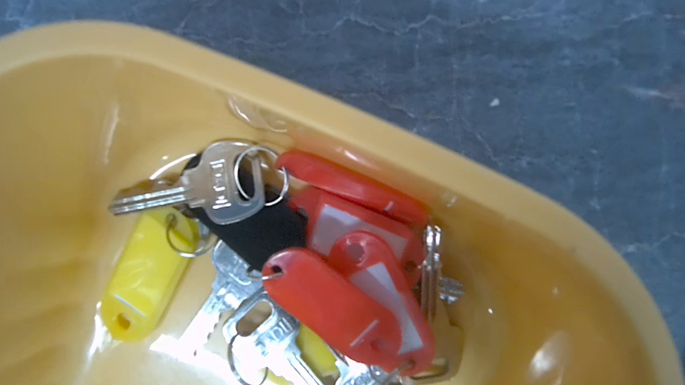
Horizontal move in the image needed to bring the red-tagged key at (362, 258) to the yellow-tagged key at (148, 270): left.
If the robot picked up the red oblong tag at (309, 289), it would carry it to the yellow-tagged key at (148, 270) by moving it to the left in the frame.
